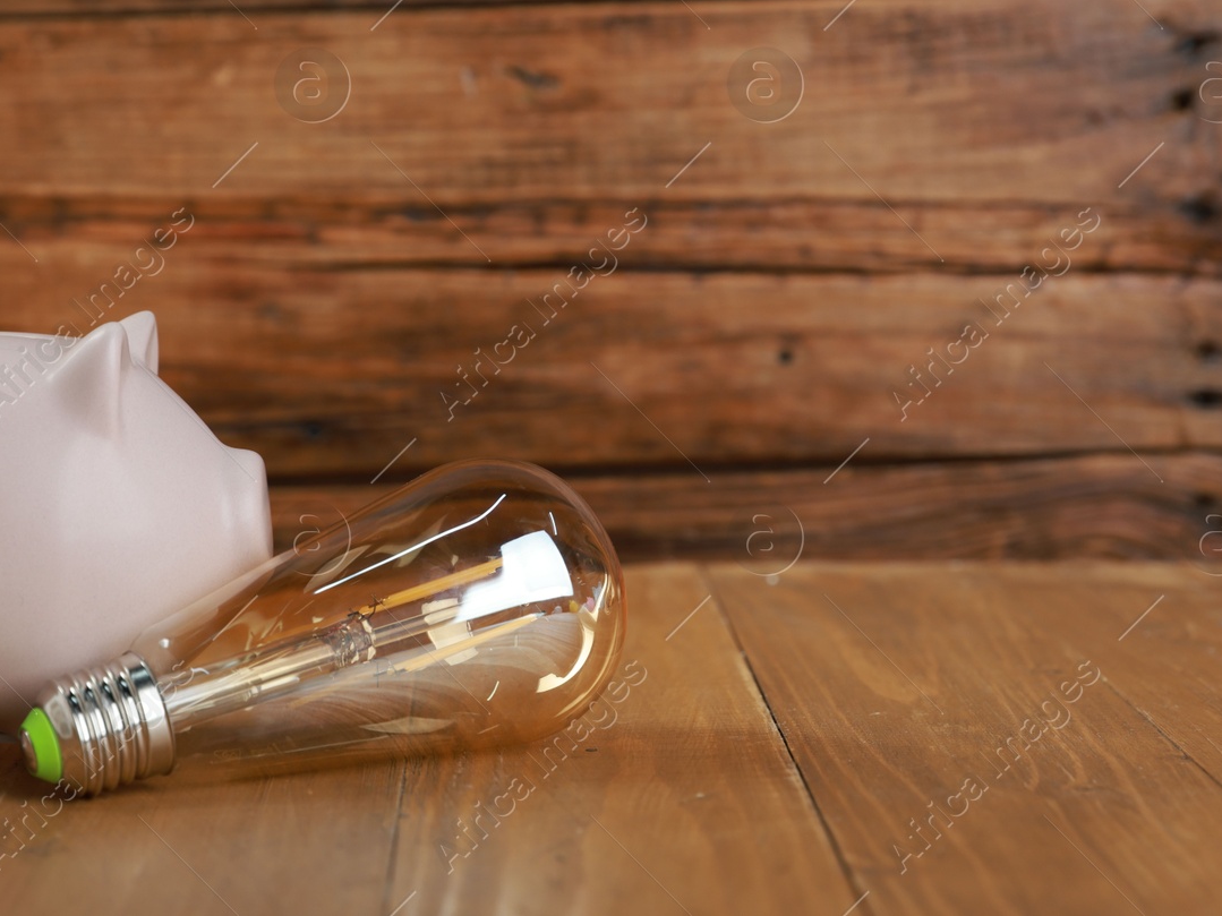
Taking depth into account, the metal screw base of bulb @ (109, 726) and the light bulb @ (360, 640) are 57 mm apart.
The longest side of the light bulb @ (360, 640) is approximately 136 mm.
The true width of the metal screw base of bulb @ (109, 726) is 25 mm.
